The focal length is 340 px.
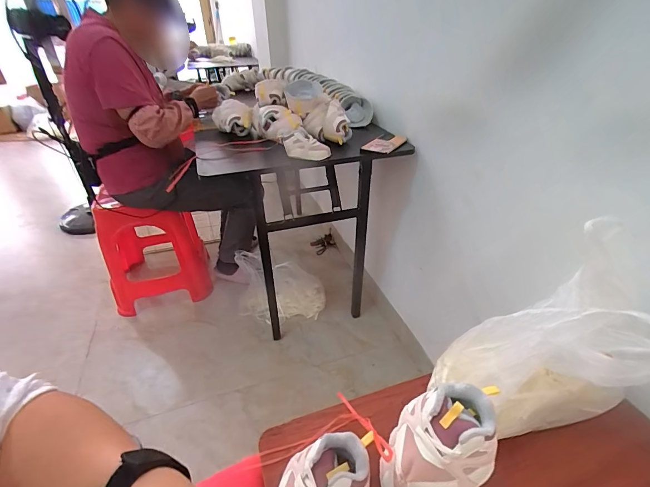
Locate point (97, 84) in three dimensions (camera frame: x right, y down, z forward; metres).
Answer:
(-0.686, -0.481, 1.026)

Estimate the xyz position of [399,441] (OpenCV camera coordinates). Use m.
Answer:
(0.091, 0.244, 0.418)

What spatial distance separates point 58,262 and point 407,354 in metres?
1.900

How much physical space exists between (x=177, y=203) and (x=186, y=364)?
60.9 centimetres

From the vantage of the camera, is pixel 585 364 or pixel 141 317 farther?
pixel 141 317

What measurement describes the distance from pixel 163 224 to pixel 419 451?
1.270 m

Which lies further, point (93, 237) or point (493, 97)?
point (93, 237)

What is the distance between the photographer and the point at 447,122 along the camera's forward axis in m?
1.093

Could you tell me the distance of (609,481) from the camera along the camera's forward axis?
17.98 inches

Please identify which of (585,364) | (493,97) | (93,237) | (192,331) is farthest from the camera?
(93,237)

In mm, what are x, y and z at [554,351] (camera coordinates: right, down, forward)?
(268, 126, 397)

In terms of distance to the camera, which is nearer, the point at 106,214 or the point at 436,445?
the point at 436,445

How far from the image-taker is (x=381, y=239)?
1.406 m

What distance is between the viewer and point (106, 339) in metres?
1.384

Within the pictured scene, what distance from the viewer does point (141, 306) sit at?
1.466m

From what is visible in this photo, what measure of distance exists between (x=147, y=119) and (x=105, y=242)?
1.932 ft

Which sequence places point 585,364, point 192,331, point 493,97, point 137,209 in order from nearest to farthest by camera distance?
point 585,364 < point 493,97 < point 137,209 < point 192,331

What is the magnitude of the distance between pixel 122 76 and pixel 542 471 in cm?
135.9

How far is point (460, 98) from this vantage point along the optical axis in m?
1.053

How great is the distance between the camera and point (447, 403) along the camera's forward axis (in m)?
0.404

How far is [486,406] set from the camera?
390 mm

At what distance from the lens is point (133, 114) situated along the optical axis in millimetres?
1082

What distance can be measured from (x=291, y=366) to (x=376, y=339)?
0.331 metres
